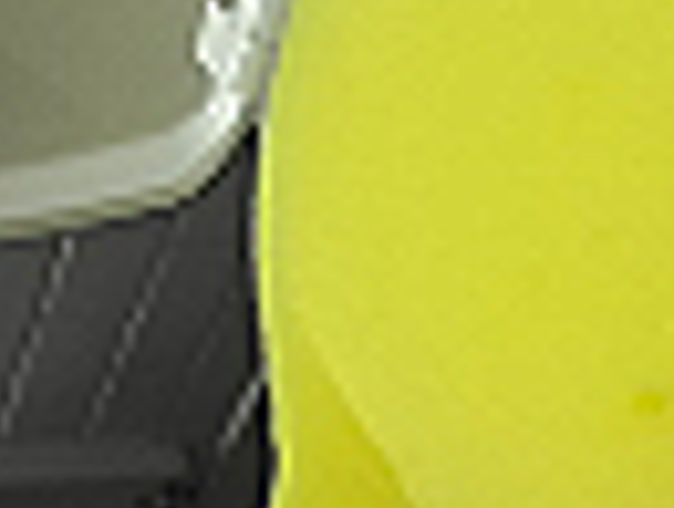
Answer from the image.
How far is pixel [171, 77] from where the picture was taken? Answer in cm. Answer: 27 centimeters
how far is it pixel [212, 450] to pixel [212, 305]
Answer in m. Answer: 0.24 meters
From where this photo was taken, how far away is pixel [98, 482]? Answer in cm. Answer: 93 centimeters
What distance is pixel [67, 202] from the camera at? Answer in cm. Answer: 27 centimeters
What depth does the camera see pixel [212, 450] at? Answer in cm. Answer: 103 centimeters
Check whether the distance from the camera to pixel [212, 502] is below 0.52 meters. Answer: no
